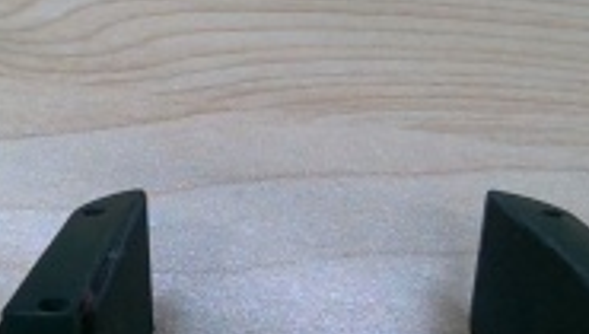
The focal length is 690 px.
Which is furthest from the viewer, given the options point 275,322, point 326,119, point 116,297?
point 326,119

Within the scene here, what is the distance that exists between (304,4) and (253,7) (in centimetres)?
1.1

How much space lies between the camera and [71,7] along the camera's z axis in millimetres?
144

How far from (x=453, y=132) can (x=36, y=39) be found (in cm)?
8.4

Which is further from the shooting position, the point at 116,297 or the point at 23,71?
the point at 23,71

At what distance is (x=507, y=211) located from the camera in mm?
89

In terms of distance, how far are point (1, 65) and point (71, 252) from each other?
73mm

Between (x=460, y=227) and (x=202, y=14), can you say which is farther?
(x=202, y=14)

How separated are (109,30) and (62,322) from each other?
89 millimetres

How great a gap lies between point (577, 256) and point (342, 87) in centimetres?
6.8

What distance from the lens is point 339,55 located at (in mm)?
140

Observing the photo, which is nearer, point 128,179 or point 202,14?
point 128,179

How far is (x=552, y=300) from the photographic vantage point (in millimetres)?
77

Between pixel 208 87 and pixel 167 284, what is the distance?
4.2cm

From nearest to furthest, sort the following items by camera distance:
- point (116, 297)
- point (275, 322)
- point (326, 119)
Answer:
point (116, 297) < point (275, 322) < point (326, 119)

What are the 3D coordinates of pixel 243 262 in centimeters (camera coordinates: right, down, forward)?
(-0.9, 1.6, 11.4)

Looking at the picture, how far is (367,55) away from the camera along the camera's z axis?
141 millimetres

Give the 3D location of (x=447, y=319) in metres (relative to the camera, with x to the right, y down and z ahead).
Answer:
(0.024, 0.025, 0.111)

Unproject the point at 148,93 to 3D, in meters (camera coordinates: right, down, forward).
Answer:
(-0.028, -0.014, 0.133)

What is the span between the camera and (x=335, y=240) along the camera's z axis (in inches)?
4.62

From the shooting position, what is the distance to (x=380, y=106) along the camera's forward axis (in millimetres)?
134

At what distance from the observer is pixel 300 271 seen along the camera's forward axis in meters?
0.11

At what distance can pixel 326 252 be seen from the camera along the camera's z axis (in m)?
0.12
